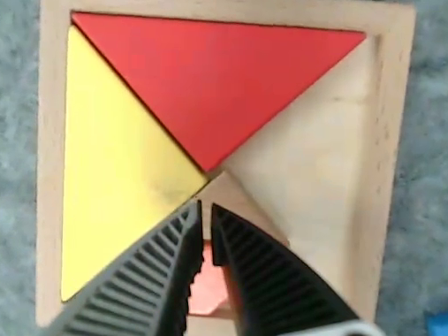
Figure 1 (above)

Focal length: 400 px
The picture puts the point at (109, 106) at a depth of 0.14 metres.
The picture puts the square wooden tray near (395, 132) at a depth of 0.13 metres.
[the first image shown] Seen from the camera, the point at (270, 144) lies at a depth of 0.14 metres.
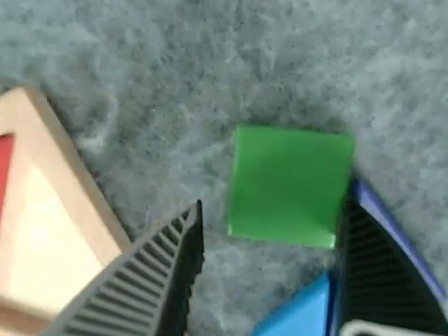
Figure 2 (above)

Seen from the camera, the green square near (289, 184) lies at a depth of 0.12 metres.
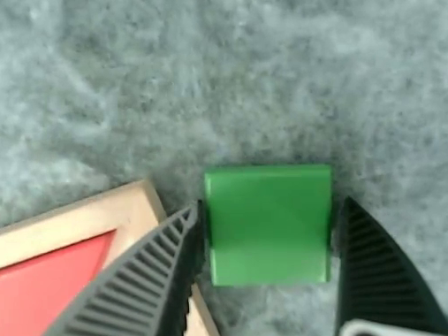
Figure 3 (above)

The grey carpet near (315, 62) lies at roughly 0.11 metres from the camera.
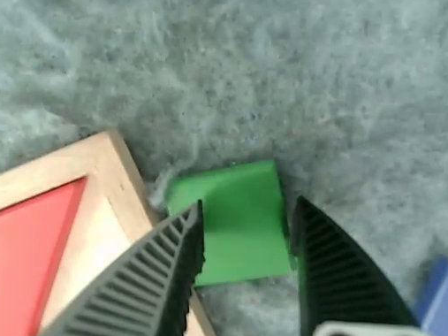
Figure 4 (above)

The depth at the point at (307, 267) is 0.09 metres.
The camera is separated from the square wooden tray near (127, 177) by 0.12 metres.
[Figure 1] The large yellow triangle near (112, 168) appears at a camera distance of 0.14 metres.
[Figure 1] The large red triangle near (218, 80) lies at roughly 0.13 metres from the camera.
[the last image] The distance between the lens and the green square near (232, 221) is 0.12 metres.
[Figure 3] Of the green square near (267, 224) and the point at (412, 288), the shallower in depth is the point at (412, 288).
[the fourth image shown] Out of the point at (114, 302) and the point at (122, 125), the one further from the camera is the point at (122, 125).
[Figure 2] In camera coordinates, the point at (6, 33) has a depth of 0.13 metres.
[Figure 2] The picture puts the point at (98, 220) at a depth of 0.13 metres.
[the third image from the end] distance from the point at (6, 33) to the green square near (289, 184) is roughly 0.10 metres
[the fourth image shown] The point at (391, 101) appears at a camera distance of 0.11 metres.
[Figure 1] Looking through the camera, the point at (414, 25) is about 0.14 metres away.
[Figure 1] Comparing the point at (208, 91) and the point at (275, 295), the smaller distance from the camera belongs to the point at (275, 295).
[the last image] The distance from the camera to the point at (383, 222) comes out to 0.12 metres.
